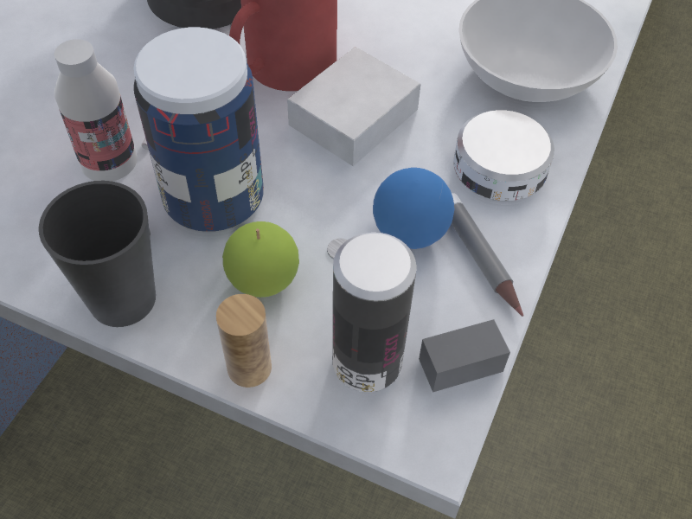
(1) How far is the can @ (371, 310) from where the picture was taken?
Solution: 51.7 centimeters.
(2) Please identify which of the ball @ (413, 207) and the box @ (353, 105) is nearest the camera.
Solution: The ball.
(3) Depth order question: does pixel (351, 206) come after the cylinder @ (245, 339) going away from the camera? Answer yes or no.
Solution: Yes.
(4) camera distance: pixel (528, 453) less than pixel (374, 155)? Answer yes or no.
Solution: No.
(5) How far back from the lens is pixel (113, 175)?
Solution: 72.5 centimeters.
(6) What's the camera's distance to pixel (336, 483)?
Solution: 133.6 centimeters.
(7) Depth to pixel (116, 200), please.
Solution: 60.8 centimeters.
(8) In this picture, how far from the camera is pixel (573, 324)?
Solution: 151.9 centimeters.
